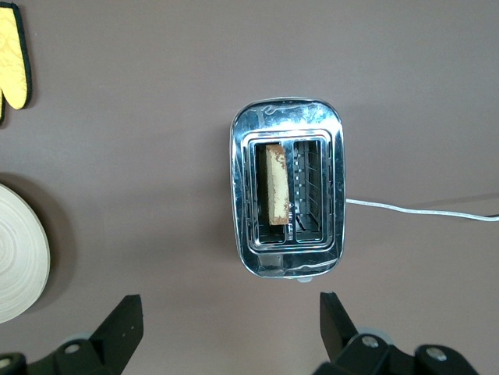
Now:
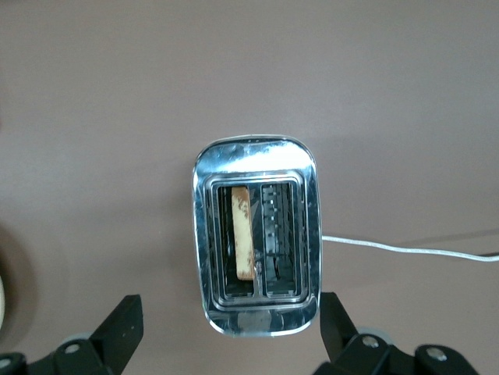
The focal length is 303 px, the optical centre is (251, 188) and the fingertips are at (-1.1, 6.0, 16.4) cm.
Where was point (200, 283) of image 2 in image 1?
[237, 230]
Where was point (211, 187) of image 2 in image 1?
[248, 144]
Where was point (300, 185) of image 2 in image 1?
[328, 143]
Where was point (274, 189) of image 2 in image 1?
[298, 151]
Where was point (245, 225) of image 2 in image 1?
[283, 175]
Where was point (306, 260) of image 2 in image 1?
[332, 210]
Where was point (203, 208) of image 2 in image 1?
[241, 163]
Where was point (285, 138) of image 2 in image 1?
[315, 100]
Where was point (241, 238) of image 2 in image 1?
[278, 186]
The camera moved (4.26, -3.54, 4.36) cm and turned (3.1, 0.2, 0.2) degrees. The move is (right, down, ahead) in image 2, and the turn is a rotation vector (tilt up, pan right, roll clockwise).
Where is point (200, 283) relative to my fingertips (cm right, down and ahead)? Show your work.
Match in image 1: (237, 230)
Lens distortion: small
Corrected for the turn = (237, 230) rotated by (-3.1, -0.2, -0.2) degrees = (236, 247)
Shift in x = 236 - 200 = 36 px
Pixels from centre = 236 - 251 = -15 px
Depth = (focal length * move right - pixels from centre * move ahead) / shift = (303 * 4.26 - (-15) * 4.36) / 36 = (1290.78 - (-65.4)) / 36 = 1356.18 / 36 = 37.7 cm
Right of the camera = (x - centre x) * depth / focal length = (200 - 251) * 37.7 / 303 = -6.3 cm
Down from the camera = (y - centre y) * depth / focal length = (283 - 188) * 37.7 / 303 = 11.8 cm
From the fingertips = (right, down, depth) - fingertips = (-6.3, 11.8, 37.7) - (-1.1, 6.0, 16.4) = (-5.2, 5.8, 21.3) cm
Is that point where the fingertips would close? no
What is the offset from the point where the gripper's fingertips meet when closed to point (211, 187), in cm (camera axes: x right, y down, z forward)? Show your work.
Match in image 1: (248, 144)
Lens distortion: small
Corrected for the turn = (248, 144) rotated by (-3.1, -0.2, -0.2) degrees = (247, 161)
Shift in x = 247 - 211 = 36 px
Pixels from centre = 247 - 251 = -4 px
Depth = (focal length * move right - pixels from centre * move ahead) / shift = (303 * 4.26 - (-4) * 4.36) / 36 = (1290.78 - (-17.44)) / 36 = 1308.22 / 36 = 36.3 cm
Right of the camera = (x - centre x) * depth / focal length = (211 - 251) * 36.3 / 303 = -4.8 cm
Down from the camera = (y - centre y) * depth / focal length = (187 - 188) * 36.3 / 303 = -0.1 cm
From the fingertips = (right, down, depth) - fingertips = (-4.8, -0.1, 36.3) - (-1.1, 6.0, 16.4) = (-3.7, -6.1, 19.9) cm
Is that point where the fingertips would close? no
